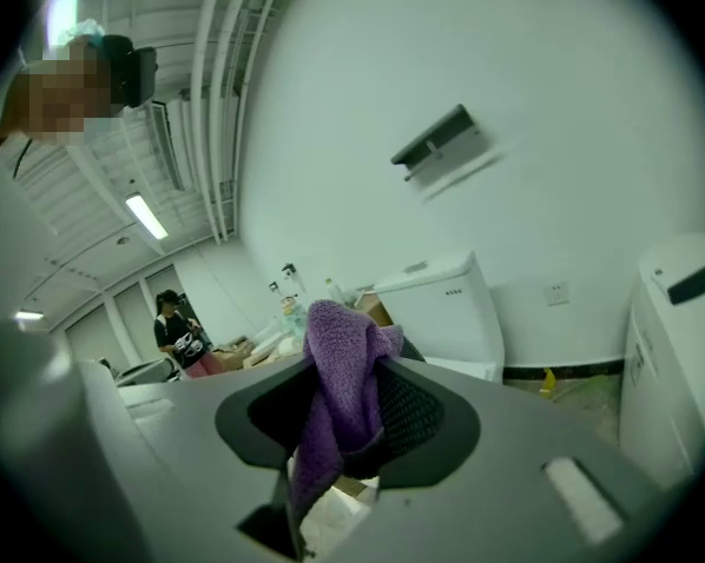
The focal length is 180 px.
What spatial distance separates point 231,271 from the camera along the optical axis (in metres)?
3.223

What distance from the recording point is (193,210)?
2.261 m

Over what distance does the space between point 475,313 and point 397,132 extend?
66.5 cm

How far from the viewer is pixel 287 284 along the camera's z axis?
234.1cm

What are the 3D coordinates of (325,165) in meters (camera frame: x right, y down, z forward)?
(-0.143, -0.628, 0.853)

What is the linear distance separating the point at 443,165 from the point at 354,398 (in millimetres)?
683

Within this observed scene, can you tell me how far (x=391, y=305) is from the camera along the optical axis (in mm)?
652

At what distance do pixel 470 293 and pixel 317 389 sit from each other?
1.471 ft

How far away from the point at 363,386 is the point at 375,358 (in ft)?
0.060

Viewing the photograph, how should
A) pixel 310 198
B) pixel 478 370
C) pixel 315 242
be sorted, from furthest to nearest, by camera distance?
pixel 315 242 > pixel 310 198 > pixel 478 370

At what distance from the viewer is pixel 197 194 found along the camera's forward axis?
2.026 meters

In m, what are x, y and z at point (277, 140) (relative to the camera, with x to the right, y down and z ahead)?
(-0.544, -1.015, 1.021)

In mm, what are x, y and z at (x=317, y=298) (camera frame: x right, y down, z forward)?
(-349, 173, 1774)

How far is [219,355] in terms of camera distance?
2.173m

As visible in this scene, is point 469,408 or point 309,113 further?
point 309,113

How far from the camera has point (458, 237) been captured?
1.947ft

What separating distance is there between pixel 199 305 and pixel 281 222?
286.3 centimetres

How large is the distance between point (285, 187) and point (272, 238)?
81.7 centimetres

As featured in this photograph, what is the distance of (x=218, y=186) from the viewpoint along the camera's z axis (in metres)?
1.790

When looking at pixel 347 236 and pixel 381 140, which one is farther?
pixel 347 236

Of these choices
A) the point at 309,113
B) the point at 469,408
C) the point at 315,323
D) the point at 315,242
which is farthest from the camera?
the point at 315,242

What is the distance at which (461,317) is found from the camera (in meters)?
0.457

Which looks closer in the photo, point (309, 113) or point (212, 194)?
point (309, 113)
